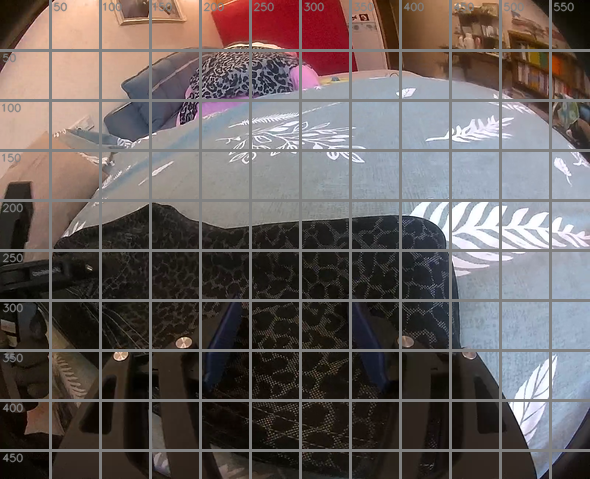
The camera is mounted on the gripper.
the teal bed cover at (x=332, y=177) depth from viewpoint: 26 cm
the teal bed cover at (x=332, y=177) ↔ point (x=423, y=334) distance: 21 cm
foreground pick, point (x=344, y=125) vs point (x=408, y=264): point (x=408, y=264)
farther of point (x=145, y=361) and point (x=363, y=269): point (x=363, y=269)
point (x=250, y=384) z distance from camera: 11 cm
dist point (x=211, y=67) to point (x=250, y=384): 155 cm
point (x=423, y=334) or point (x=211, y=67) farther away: point (x=211, y=67)
